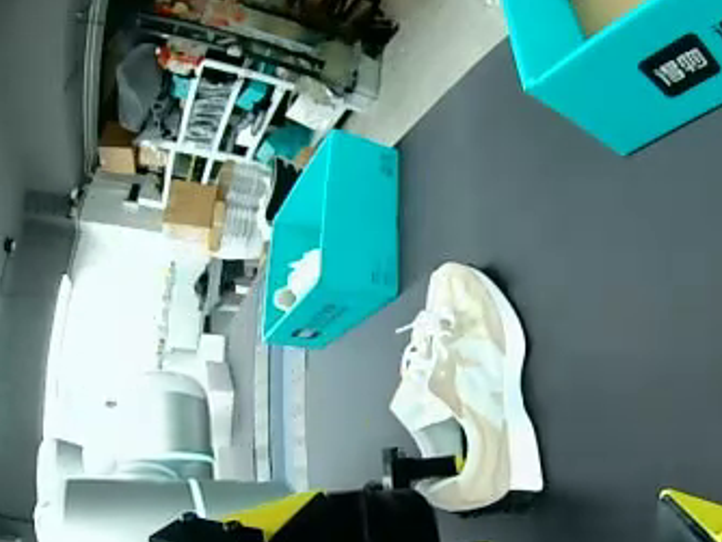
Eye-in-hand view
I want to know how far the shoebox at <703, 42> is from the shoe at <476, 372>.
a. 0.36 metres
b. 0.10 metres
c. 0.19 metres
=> a
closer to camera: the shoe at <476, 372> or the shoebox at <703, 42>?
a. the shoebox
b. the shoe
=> a
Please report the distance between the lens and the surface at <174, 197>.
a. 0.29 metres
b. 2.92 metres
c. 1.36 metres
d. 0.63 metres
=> b
